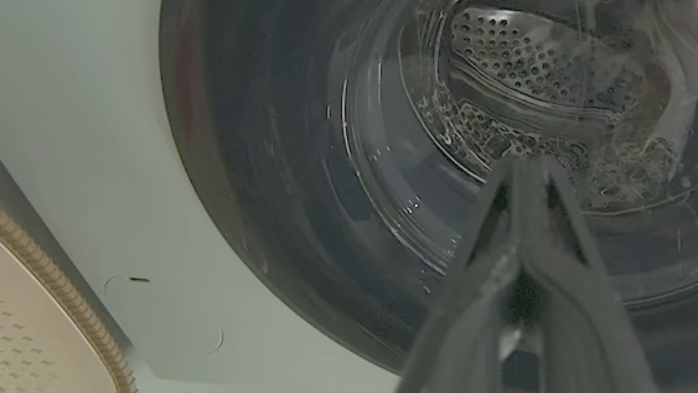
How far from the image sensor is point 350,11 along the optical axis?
1.167 ft

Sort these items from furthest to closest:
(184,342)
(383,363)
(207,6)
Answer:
1. (184,342)
2. (383,363)
3. (207,6)

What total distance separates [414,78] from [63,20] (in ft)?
0.744

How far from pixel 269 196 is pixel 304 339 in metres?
0.197

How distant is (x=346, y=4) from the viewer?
35.1 cm

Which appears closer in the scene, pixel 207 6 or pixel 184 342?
pixel 207 6

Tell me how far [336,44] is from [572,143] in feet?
0.582

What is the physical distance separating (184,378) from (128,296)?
0.127m

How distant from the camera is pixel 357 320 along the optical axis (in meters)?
0.484

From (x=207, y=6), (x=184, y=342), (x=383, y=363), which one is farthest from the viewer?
(x=184, y=342)

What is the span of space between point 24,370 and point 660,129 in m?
0.485

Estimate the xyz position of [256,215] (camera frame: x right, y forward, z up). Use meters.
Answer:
(-0.059, 0.441, -0.012)

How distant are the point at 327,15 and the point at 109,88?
0.184 meters

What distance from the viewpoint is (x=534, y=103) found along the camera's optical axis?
404 millimetres

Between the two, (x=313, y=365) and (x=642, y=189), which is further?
(x=313, y=365)

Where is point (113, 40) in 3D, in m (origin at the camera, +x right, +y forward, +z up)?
(-0.147, 0.434, 0.102)

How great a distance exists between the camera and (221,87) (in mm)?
387

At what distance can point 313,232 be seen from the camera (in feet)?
1.463

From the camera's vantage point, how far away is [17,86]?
1.614 ft

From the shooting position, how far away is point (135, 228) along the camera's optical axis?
1.818 ft

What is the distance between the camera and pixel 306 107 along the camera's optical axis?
39.5cm

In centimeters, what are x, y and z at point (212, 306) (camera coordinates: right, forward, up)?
(-11.5, 59.4, -9.7)
